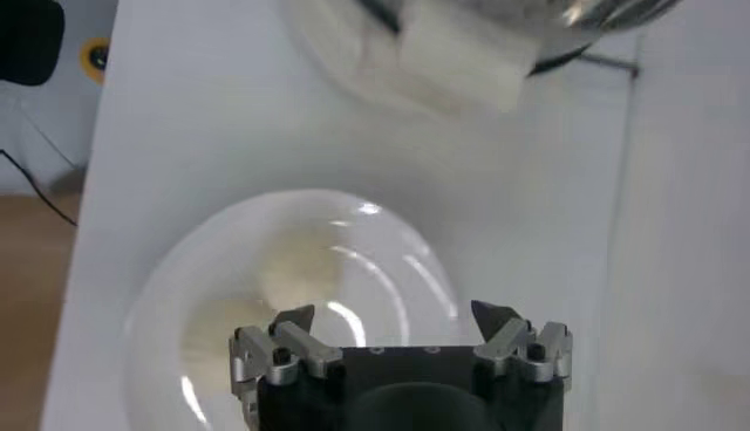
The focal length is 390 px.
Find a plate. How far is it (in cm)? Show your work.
Location: (300, 247)
Opposite edges: (124, 364), (423, 241)
Apparent size = sqrt((423 - 124)**2 + (364 - 241)**2) = 323 px
Physical size ~ 28.3 cm
Depth = focal length * physical size / apparent size = 390 * 28.3 / 323 = 34.2 cm
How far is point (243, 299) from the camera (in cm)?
35.7
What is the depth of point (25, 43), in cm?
69.5
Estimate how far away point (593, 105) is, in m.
0.495
